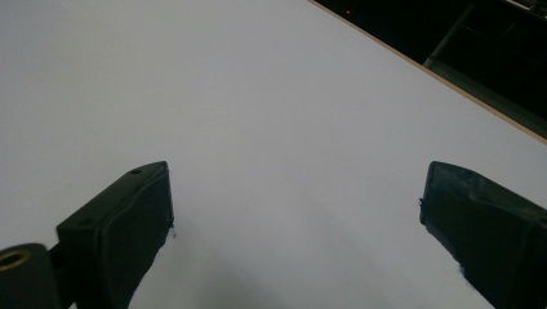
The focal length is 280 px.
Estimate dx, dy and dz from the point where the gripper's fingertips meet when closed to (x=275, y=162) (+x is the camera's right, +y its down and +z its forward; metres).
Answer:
(-0.007, -0.003, 0.071)

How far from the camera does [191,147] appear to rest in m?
0.171

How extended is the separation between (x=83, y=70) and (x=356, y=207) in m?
0.204

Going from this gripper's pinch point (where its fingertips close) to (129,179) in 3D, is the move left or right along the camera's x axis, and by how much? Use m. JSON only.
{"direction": "left", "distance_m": 0.049}

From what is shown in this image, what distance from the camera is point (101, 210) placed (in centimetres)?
6.2

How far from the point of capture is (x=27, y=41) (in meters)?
0.191

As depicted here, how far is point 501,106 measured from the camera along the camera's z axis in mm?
1425

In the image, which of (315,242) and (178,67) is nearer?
(315,242)

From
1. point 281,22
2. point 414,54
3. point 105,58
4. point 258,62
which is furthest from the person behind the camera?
point 414,54

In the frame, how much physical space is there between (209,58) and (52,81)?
0.388 feet

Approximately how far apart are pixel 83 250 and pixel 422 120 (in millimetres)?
315

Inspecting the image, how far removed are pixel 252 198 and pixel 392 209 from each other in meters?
0.098

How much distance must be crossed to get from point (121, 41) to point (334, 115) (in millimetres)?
187

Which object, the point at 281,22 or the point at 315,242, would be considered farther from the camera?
the point at 281,22

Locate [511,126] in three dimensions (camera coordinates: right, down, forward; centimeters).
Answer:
(32.0, -3.8, 37.2)

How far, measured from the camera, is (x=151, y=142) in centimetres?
16.4

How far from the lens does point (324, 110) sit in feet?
0.815

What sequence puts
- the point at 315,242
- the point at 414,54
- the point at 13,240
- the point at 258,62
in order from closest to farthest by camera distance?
the point at 13,240 → the point at 315,242 → the point at 258,62 → the point at 414,54

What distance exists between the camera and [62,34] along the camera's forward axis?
0.685 feet

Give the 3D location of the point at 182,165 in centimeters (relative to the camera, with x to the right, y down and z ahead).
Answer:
(-5.1, 0.6, 15.9)

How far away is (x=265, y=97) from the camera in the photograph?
0.765ft

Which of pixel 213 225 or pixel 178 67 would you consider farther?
pixel 178 67

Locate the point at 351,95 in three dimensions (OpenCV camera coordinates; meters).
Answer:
(0.080, -0.060, 0.283)

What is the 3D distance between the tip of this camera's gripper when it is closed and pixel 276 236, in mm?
49

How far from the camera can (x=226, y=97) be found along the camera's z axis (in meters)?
0.217

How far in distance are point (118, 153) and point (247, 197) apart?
0.243 ft

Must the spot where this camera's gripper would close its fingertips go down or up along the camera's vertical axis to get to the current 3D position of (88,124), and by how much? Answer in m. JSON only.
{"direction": "up", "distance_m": 0.026}
